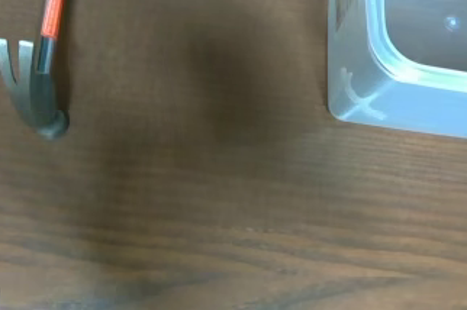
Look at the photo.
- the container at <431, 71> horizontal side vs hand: right
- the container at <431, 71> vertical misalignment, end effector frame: up: 0.6 cm
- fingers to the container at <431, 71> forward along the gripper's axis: 10.5 cm
